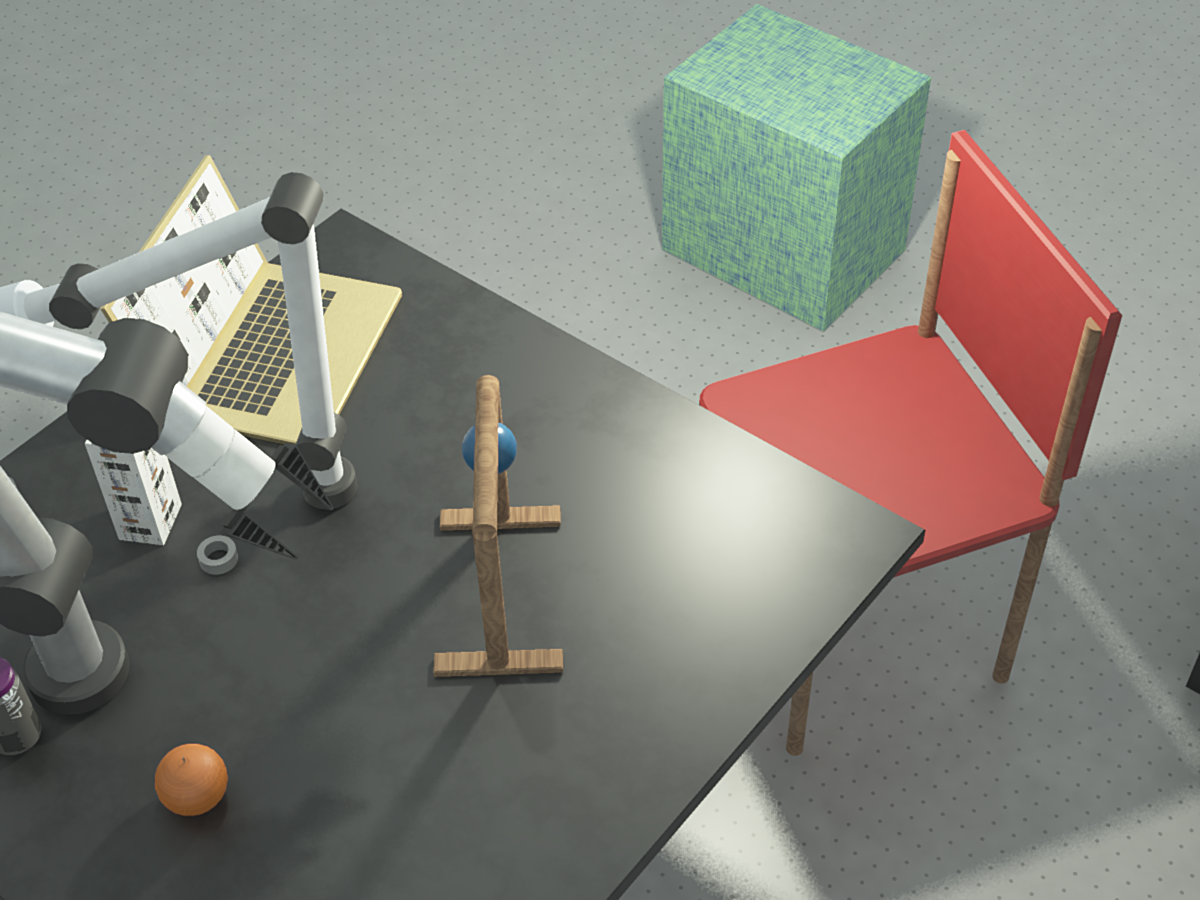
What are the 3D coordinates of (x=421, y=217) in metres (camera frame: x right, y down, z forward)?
(-0.382, -0.498, 3.710)

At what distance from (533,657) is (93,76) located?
2490 mm

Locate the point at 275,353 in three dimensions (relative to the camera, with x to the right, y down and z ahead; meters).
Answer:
(-0.471, -0.140, 2.514)

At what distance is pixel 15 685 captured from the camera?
2016 millimetres

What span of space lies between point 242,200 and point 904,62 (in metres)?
1.56

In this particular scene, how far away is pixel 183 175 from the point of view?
3818 millimetres

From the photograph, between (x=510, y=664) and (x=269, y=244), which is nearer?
(x=510, y=664)

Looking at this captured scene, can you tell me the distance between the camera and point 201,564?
2.26 metres

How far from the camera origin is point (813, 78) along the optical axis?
3281 mm

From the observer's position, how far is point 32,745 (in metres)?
2.08

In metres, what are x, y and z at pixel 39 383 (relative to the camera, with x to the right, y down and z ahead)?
(-0.556, -0.066, 1.716)

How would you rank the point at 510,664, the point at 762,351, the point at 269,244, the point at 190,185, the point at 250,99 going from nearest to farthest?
the point at 510,664 < the point at 190,185 < the point at 762,351 < the point at 269,244 < the point at 250,99

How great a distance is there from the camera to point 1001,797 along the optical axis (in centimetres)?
274.6

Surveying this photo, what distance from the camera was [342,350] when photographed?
8.255 ft

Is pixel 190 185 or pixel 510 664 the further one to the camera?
pixel 190 185

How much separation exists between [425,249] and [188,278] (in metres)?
1.21

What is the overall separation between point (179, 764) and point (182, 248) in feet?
1.97

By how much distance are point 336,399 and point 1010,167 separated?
192.3 centimetres

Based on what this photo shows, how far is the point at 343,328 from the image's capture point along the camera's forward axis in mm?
2547

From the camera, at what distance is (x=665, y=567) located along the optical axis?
7.398 ft

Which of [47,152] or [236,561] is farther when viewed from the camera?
[47,152]

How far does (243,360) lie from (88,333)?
111.5 centimetres

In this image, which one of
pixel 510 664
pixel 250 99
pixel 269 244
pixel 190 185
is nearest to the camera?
pixel 510 664
